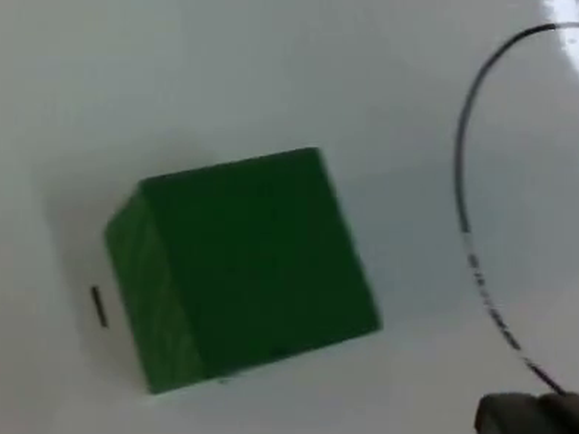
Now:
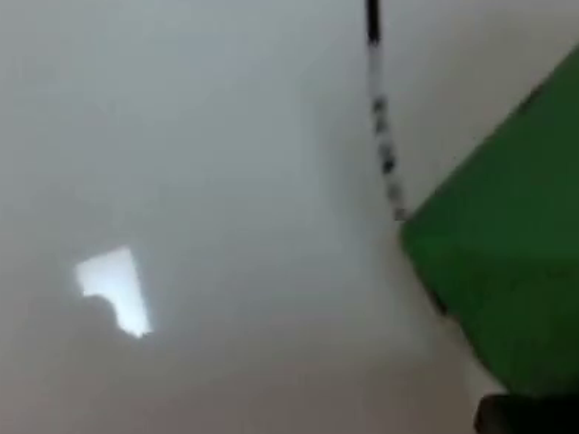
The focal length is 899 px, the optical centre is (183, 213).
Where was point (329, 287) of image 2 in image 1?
[470, 344]
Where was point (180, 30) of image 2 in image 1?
[395, 227]
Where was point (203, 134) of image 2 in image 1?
[408, 271]
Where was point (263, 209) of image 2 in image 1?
[437, 306]
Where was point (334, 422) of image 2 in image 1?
[478, 408]
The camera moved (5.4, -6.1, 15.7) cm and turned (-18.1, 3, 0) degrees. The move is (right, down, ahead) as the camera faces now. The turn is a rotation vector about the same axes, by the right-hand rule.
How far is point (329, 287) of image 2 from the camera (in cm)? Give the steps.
In image 1: (470, 344)
Lens distortion: small
Corrected for the turn = (470, 344) rotated by (18.1, -3, 0) degrees = (420, 58)
Parallax in y = 58 - 287 = -229 px
Pixels from centre = 58 - 213 = -155 px
Depth = (focal length * move down - pixels from centre * move ahead) / parallax = (899 * (-6.1) - (-155) * 15.7) / (-229) = (-5483.9 - (-2433.5)) / (-229) = -3050.4 / (-229) = 13.3 cm
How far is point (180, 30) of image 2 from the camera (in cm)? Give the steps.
In image 1: (395, 227)
Lens distortion: small
Corrected for the turn = (395, 227) rotated by (18.1, -3, 0) degrees = (354, -64)
Parallax in x = 354 - 180 = 174 px
Pixels from centre = 354 - 183 = 171 px
Depth = (focal length * move right - pixels from centre * move ahead) / parallax = (899 * 5.4 - 171 * 15.7) / 174 = (4854.6 - 2684.7) / 174 = 2169.9 / 174 = 12.5 cm
